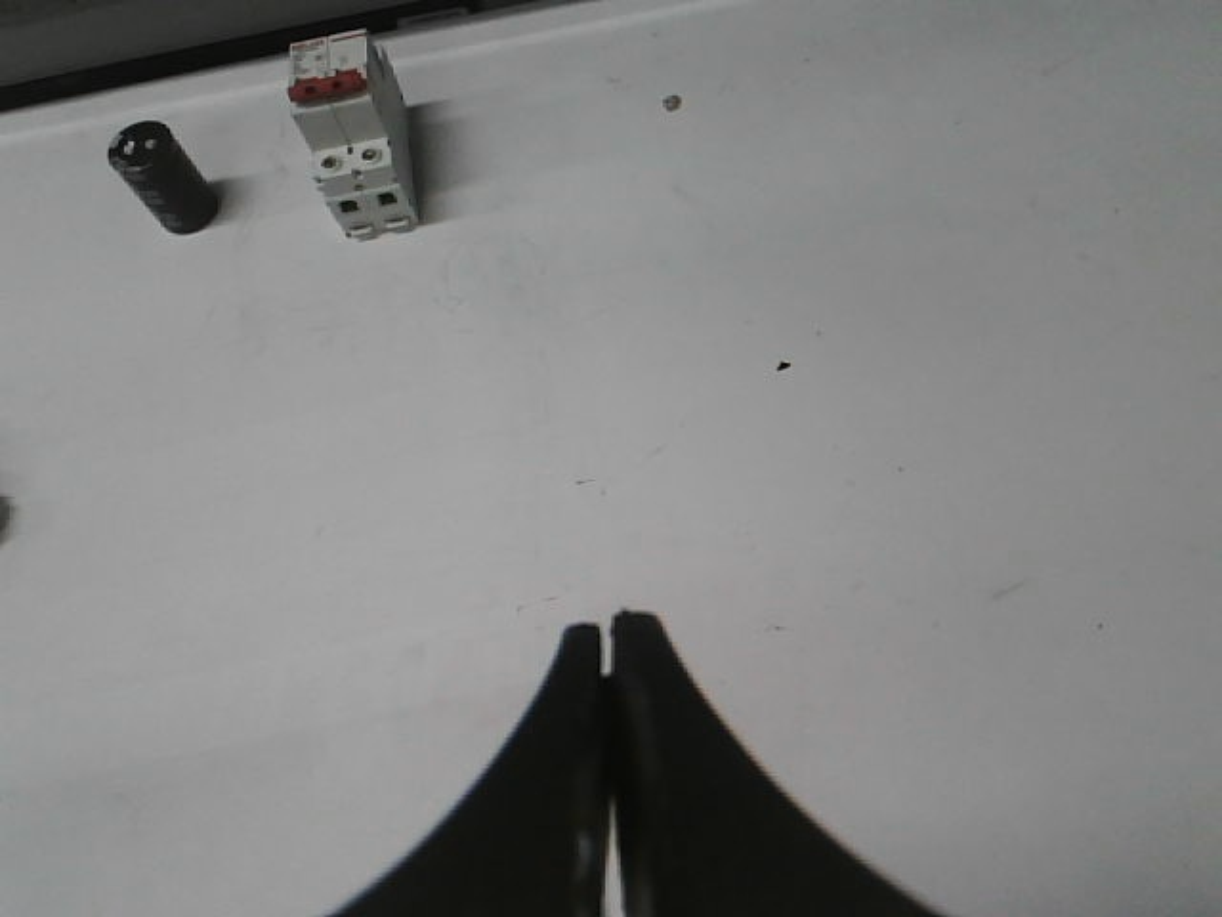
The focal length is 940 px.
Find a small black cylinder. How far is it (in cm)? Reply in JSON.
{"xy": [146, 153], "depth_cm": 42.4}
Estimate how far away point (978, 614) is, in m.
0.336
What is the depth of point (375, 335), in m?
0.423
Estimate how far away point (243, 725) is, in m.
0.348
